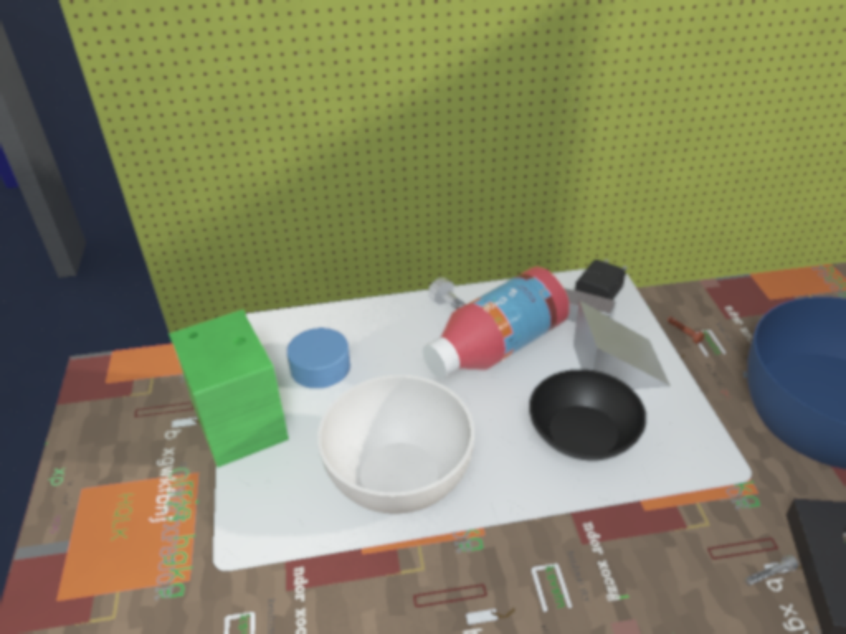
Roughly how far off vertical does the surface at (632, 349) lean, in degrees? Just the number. 53
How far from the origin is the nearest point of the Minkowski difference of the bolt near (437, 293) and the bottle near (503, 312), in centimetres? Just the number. 1.0
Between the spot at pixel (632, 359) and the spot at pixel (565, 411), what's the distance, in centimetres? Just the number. 7.0
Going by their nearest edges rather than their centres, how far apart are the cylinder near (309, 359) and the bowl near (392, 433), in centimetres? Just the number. 5.6
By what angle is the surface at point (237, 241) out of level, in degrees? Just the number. 90
